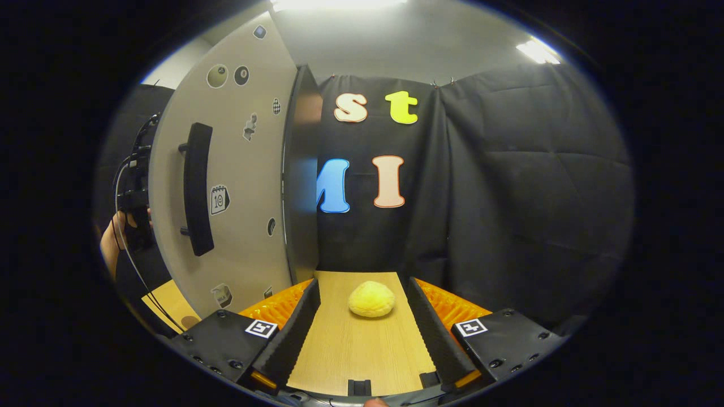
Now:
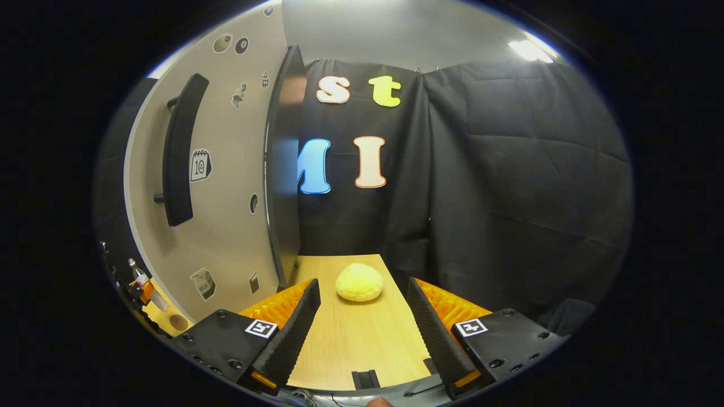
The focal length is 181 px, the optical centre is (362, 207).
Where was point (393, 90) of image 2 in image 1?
[410, 106]
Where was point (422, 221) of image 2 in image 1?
[441, 241]
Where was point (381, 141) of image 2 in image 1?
[399, 160]
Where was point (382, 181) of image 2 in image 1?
[401, 200]
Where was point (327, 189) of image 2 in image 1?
[346, 208]
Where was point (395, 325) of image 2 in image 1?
[400, 343]
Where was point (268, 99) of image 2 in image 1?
[282, 124]
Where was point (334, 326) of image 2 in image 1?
[341, 338]
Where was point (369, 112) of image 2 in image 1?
[387, 130]
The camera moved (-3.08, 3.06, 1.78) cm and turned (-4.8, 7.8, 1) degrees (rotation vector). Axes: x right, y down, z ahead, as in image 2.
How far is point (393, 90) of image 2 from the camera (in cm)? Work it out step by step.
Same point in image 1: (410, 106)
Lens distortion: too large to triangulate
Depth by eye: about 93.9 cm
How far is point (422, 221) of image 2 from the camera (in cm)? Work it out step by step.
Same point in image 1: (441, 241)
Lens distortion: small
With the camera's turn undone = (441, 241) rotated by (4.8, -7.8, -1) degrees = (413, 223)
Parallax in x = 413 - 422 = -9 px, too small to triangulate
Depth by eye: about 99.3 cm
